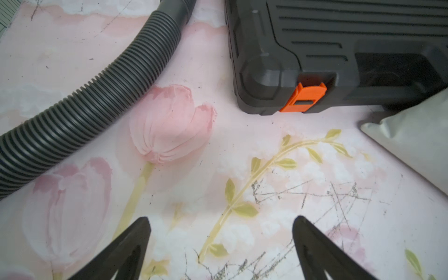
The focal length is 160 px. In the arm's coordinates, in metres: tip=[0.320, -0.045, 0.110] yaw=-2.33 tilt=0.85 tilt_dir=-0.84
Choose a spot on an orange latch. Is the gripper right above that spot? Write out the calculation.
Orange latch: pixel (303, 97)
Where the gripper would land: (214, 215)
Error right in the image ≈ 0.096 m
Error up in the image ≈ 0.115 m
Image right, in the arm's axes = (cos(yaw), sin(yaw)) = (cos(-2.33), sin(-2.33)) = (-0.688, -0.725)
Image up, in the arm's axes = (-sin(yaw), cos(yaw)) = (0.725, -0.688)
Move = error right * image right + error up * image up = 0.096 * (-0.688, -0.725) + 0.115 * (0.725, -0.688) = (0.017, -0.149) m
Target = tip + move = (0.320, -0.045) + (0.017, -0.149) = (0.337, -0.194) m
Length of the move = sqrt(0.017^2 + (-0.149)^2) = 0.150 m
Lined up (within 0.02 m)? 0.150 >= 0.02, so no
